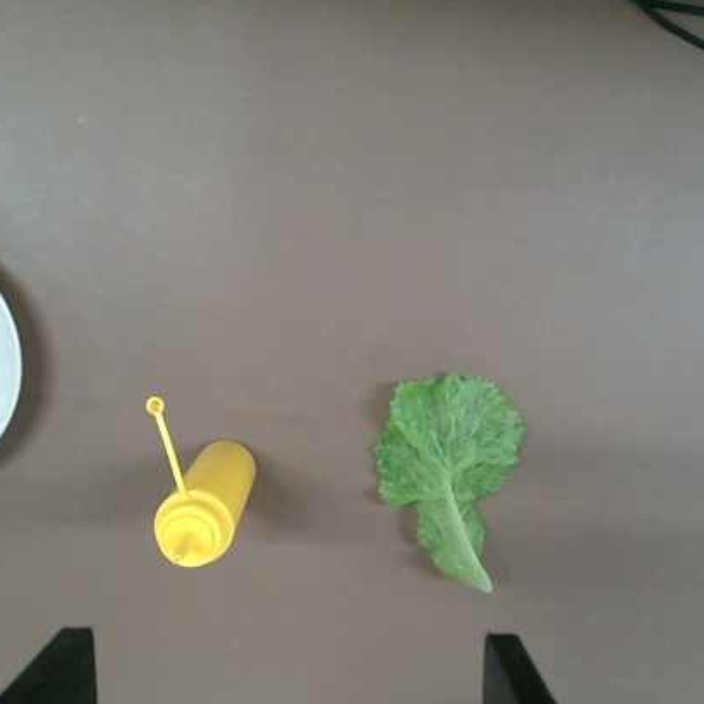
Operator: Name the side of the yellow squeeze bottle at (196,509) where the green lettuce leaf at (447,464) isn't, right or left.
Robot: left
Operator: Swinging the camera right or left: which one points it more at the yellow squeeze bottle at (196,509)?
Robot: left
